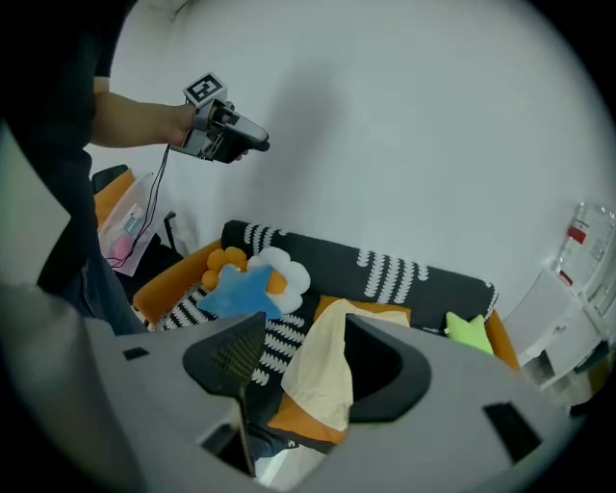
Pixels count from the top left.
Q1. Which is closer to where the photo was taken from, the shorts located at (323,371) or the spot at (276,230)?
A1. The shorts located at (323,371) is closer to the camera.

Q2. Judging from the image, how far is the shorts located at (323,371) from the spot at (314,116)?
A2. Estimated: 85.5 centimeters.

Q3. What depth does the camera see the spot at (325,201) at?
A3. 60.1 centimeters or so.

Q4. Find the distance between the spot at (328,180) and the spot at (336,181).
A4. About 3.2 centimeters, straight-line.

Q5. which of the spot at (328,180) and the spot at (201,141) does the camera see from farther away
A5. The spot at (328,180) is the more distant one.

